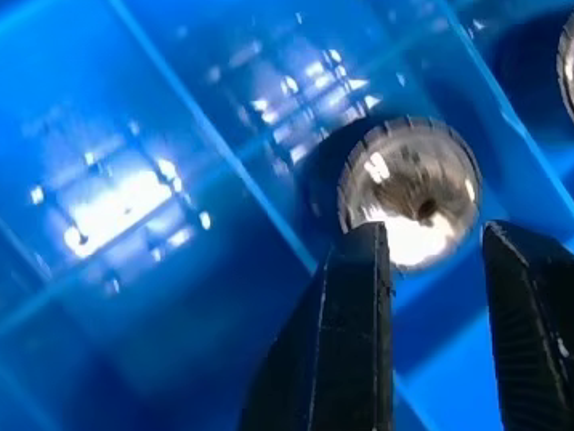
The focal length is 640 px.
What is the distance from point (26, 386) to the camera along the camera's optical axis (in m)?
0.122

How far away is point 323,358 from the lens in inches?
2.72

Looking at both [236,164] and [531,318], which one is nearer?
[531,318]

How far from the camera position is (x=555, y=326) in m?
0.069

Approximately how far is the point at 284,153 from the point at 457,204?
1.83 inches

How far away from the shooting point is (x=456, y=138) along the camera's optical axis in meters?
0.130

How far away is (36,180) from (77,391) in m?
0.047

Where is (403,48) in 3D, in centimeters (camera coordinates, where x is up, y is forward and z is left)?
(4.1, 15.3, -2.9)

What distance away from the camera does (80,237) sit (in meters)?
0.151

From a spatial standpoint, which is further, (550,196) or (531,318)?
(550,196)

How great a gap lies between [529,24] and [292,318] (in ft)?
0.367

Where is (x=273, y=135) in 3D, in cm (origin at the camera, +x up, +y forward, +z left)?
(1.9, 15.5, 0.3)

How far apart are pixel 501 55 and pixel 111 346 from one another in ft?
0.390

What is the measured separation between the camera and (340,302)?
7.7cm

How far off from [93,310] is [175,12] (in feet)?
0.233

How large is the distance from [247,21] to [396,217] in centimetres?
6.1

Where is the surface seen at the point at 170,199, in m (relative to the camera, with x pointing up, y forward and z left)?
(0.004, 0.153, 0.027)

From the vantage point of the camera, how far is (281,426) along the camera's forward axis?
64mm

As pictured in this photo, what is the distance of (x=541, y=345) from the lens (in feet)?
0.226

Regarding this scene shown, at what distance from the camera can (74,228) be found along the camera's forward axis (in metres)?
0.150

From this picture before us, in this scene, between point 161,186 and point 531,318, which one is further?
point 161,186
